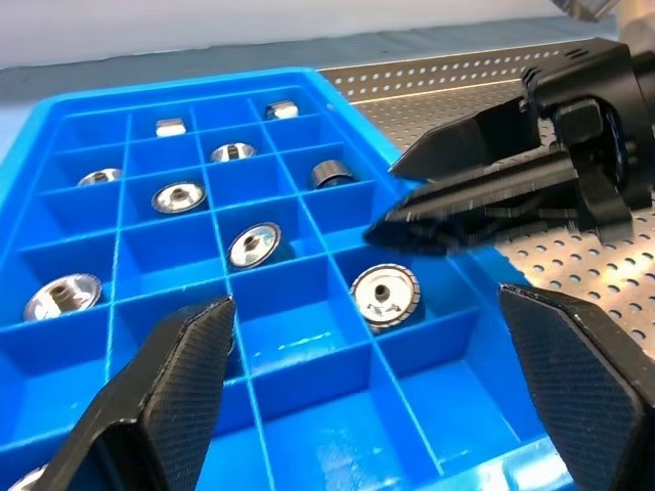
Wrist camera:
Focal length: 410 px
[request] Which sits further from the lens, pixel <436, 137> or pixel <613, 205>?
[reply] pixel <436, 137>
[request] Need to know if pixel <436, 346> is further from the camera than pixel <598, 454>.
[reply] yes
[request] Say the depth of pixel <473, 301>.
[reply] 19.4 cm
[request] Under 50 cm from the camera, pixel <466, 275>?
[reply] yes
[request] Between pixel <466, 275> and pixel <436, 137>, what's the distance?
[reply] 6.8 cm
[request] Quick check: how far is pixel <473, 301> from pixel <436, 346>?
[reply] 3.0 cm
